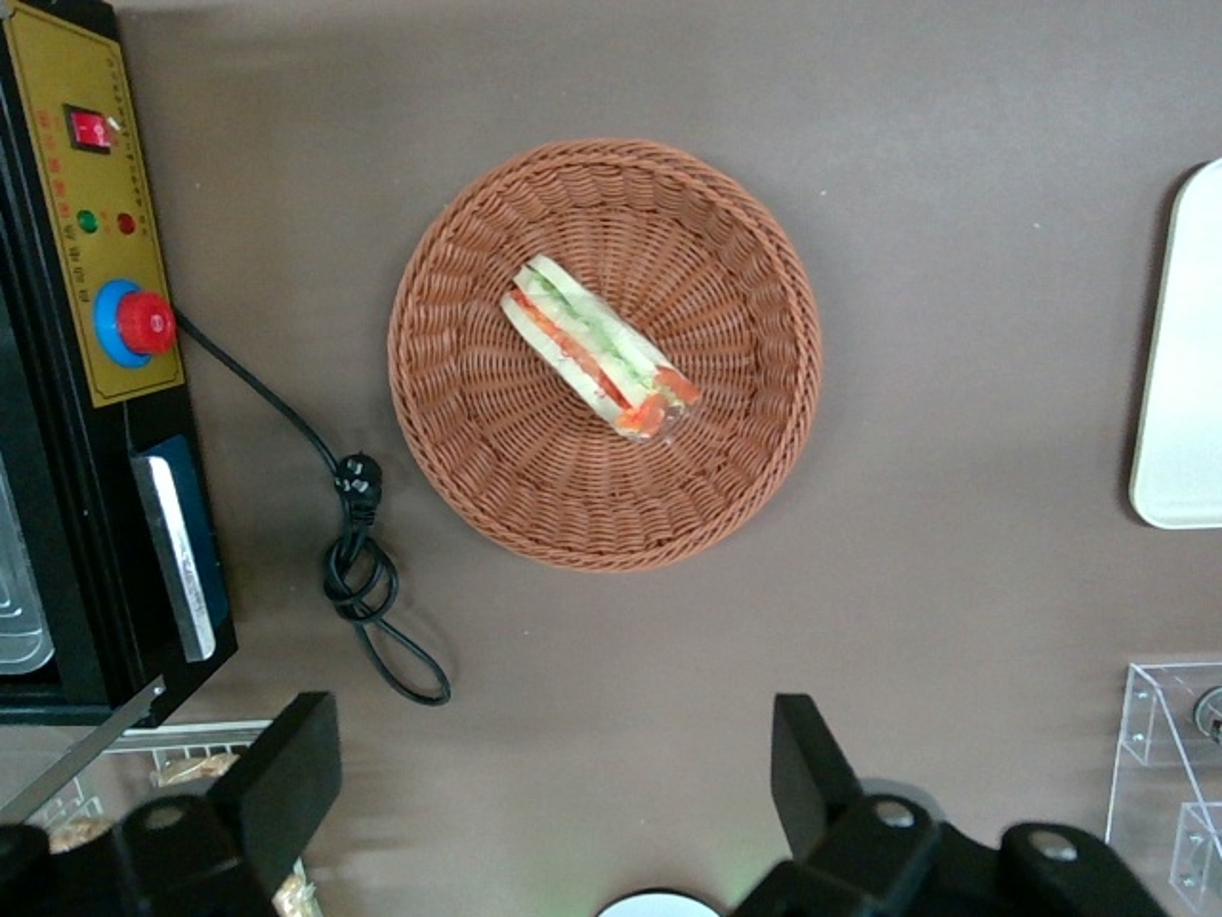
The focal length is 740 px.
If the sandwich were used as a stand-in for the size of the basket at (747, 440), would that overestimate or underestimate the size of the basket at (747, 440)?
Answer: Underestimate.
Which word should go in the gap of 'in real life, the basket at (747, 440) is ___ than the sandwich', smaller or bigger?
Answer: Bigger.
